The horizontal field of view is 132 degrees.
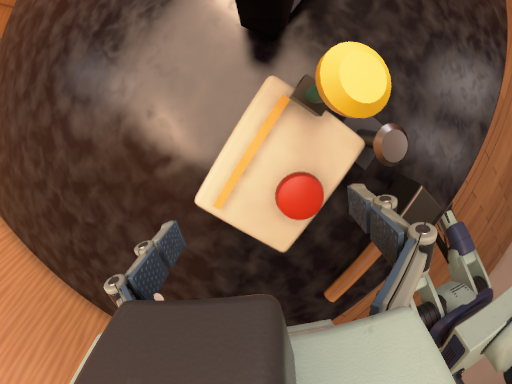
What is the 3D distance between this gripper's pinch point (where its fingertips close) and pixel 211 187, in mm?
106

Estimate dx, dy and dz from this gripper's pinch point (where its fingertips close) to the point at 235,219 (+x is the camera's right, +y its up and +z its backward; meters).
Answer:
(-0.030, -0.013, -0.099)

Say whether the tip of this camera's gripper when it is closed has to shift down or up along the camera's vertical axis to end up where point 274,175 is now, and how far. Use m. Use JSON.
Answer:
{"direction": "up", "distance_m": 0.039}

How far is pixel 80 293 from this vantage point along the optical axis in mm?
430

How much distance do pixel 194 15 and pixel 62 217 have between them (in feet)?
1.528

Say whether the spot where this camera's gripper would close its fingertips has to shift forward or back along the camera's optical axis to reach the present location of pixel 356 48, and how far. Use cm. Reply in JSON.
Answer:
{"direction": "back", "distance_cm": 8.1}

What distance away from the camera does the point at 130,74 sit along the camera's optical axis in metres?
0.264

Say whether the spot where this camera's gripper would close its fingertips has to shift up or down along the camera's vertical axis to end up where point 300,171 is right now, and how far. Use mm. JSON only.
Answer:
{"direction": "up", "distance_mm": 44}

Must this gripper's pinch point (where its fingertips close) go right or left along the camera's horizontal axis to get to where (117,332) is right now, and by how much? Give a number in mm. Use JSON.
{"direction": "left", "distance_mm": 27}

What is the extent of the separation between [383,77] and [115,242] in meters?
0.460

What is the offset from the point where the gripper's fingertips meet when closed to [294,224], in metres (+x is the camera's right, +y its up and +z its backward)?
(0.043, -0.020, -0.099)

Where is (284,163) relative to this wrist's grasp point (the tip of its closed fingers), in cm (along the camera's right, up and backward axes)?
(2.7, 5.2, -7.5)

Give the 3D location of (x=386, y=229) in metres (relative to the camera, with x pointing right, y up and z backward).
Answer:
(0.069, -0.020, -0.102)

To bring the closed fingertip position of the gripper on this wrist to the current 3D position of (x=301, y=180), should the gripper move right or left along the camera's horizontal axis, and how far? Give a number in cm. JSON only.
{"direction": "right", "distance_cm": 4.5}

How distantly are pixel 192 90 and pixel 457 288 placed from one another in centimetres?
84.5

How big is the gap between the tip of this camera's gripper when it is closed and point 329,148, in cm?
12.5

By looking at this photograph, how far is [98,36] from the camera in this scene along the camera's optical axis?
0.777 feet

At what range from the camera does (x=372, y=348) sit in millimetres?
33

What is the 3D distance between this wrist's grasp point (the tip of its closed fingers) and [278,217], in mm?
100

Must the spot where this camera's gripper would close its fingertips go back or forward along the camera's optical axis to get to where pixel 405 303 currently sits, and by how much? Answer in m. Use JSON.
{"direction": "back", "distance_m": 0.109}
